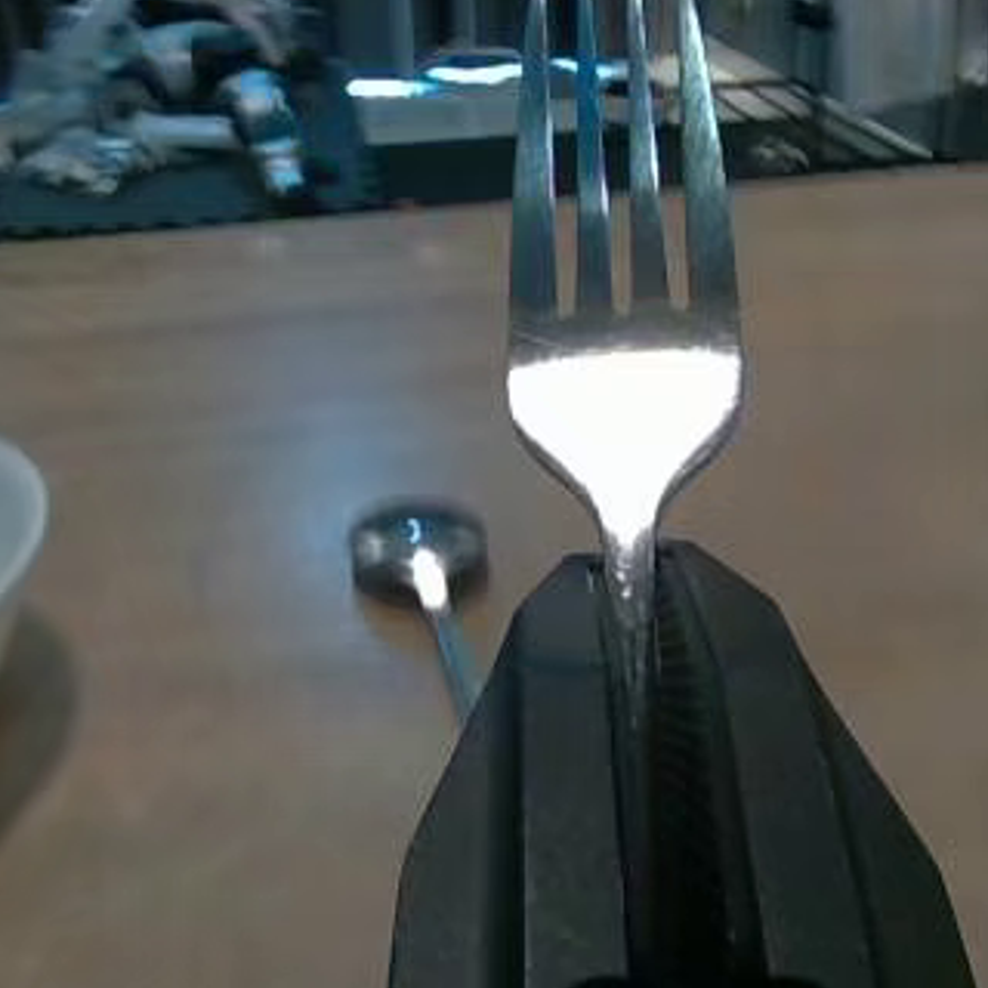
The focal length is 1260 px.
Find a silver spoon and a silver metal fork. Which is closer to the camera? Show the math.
Silver spoon: pixel (415, 551), depth ≈ 34.2 cm
Silver metal fork: pixel (622, 381), depth ≈ 12.3 cm
Comparison: 12.3 < 34.2
Closer to the camera: silver metal fork
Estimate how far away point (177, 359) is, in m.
0.515
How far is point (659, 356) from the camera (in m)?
0.125
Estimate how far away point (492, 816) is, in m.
0.076
